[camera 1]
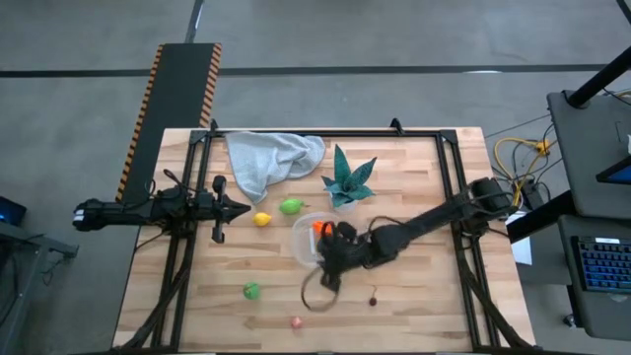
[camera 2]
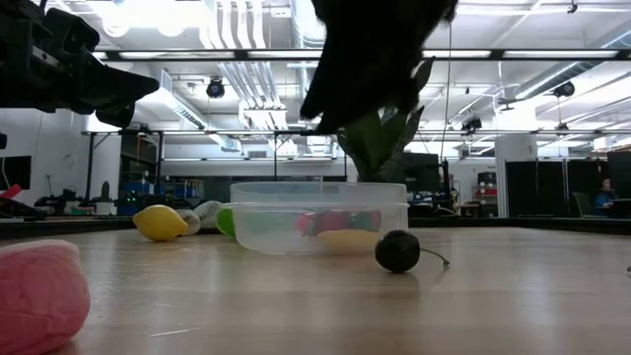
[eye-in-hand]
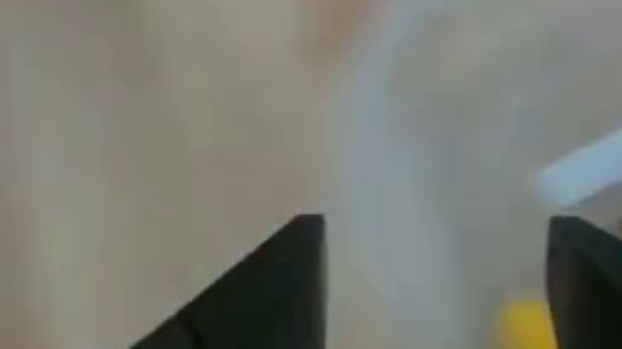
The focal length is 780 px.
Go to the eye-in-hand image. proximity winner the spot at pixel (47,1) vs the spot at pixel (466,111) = the spot at pixel (466,111)
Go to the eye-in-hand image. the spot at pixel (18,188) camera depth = 24.2 cm
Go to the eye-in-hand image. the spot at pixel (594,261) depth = 8.9 cm
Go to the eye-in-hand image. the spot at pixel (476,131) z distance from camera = 21.7 cm
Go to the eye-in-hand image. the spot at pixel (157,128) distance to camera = 23.8 cm
